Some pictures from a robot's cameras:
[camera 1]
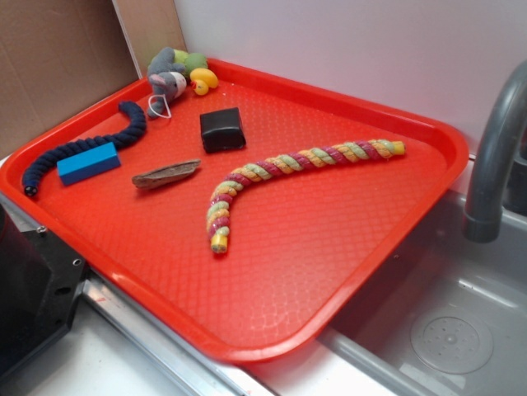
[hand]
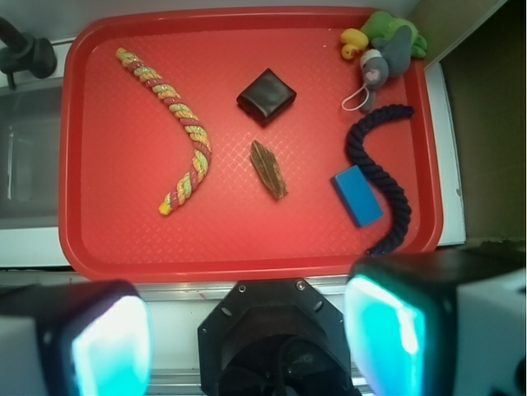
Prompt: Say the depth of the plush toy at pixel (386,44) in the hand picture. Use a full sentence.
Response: The plush toy at pixel (386,44) in the hand picture is at a depth of 28.0 centimeters.

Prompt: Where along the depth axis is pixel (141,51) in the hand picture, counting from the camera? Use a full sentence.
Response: Measured from the camera, pixel (141,51) in the hand picture is 30.1 centimeters away.

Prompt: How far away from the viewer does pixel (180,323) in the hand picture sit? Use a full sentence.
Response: Relative to the camera, pixel (180,323) in the hand picture sits at a depth of 27.8 centimeters.

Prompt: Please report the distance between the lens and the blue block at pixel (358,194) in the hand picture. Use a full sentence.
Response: The range from the camera to the blue block at pixel (358,194) in the hand picture is 28.5 centimeters.

